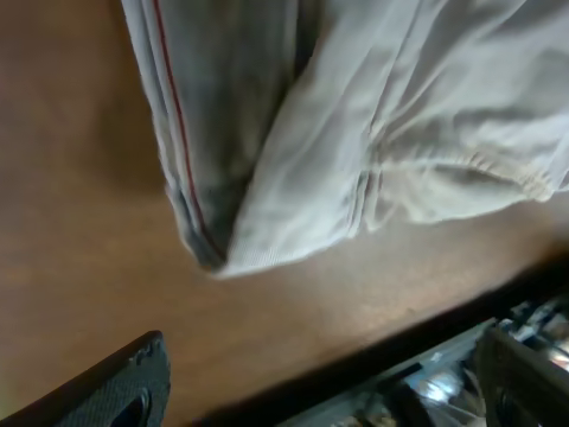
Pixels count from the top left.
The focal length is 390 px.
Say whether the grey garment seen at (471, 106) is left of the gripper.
no
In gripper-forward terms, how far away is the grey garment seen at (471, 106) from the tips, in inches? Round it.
3 in
